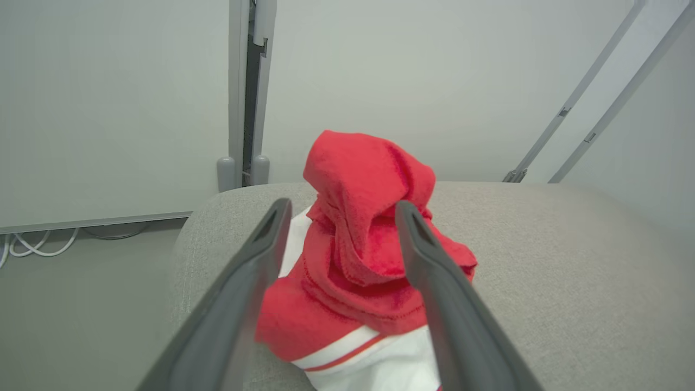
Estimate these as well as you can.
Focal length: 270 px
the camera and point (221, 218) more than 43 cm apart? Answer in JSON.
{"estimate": false}
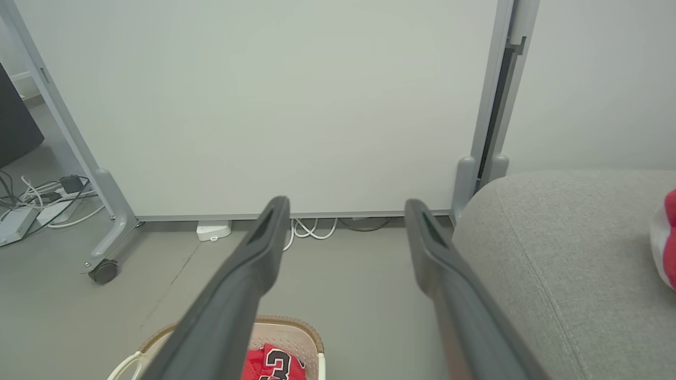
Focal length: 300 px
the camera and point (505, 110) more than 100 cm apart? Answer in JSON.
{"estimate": false}
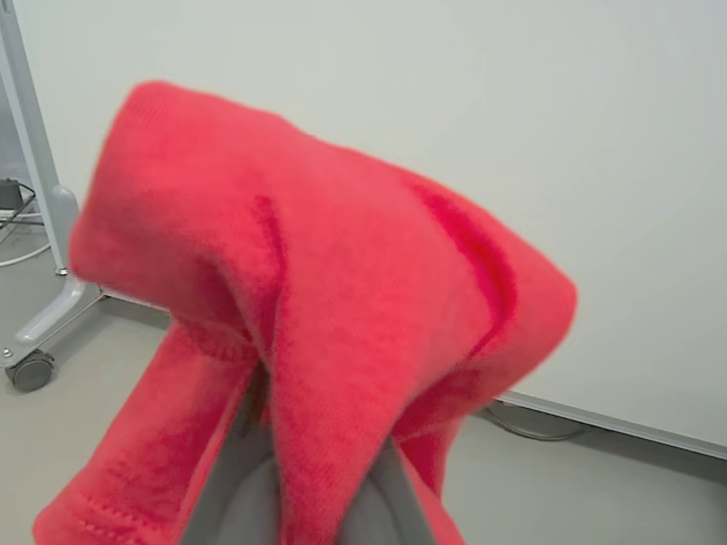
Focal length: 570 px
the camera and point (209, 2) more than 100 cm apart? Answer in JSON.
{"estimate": false}
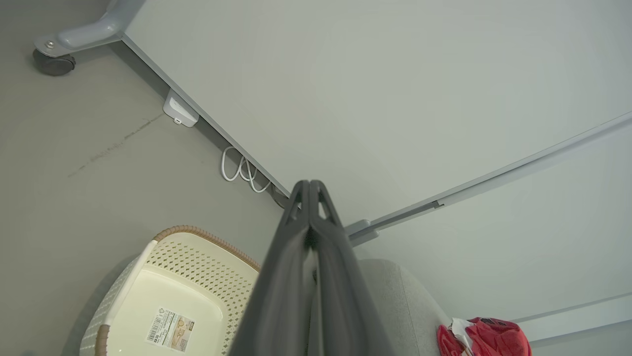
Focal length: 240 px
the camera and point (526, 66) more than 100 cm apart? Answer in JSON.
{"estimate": false}
